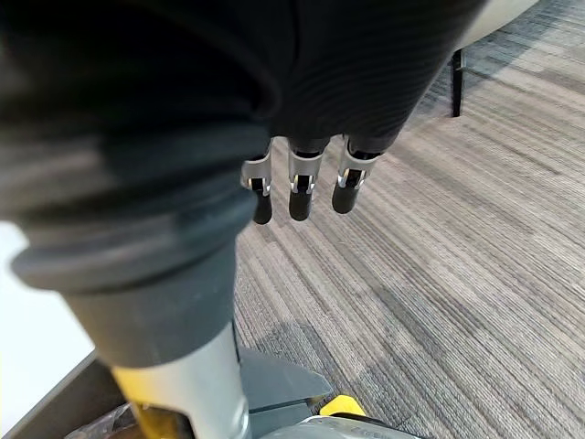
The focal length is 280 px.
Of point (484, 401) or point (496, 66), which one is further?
point (496, 66)

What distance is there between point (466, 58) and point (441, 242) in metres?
0.50

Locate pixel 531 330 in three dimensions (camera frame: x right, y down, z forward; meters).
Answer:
(0.392, 0.158, 0.435)

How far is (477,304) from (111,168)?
1.911 feet

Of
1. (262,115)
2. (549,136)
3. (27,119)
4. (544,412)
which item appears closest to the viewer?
(27,119)

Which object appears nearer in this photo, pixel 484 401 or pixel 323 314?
pixel 484 401

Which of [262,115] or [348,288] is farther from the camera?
[348,288]

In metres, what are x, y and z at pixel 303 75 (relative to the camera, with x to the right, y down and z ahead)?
(0.004, -0.034, 0.061)

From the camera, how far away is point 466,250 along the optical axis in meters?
0.52

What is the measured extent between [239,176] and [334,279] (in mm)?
570

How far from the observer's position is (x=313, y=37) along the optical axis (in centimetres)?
5.3

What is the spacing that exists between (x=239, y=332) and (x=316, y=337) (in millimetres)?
193

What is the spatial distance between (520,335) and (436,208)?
0.856 ft

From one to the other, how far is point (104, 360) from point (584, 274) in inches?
25.16

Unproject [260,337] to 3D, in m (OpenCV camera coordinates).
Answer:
(-0.056, 0.241, 0.629)

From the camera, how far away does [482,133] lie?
23.66 inches

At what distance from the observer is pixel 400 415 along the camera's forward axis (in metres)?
0.46

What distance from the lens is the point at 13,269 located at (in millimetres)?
51

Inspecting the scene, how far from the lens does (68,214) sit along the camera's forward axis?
47 mm

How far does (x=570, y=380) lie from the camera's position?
392mm

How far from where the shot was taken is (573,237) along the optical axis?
1.503 feet

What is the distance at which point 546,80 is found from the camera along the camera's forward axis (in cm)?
58.5

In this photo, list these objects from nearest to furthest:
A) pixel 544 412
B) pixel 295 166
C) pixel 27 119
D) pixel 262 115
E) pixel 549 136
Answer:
pixel 27 119 < pixel 262 115 < pixel 295 166 < pixel 544 412 < pixel 549 136
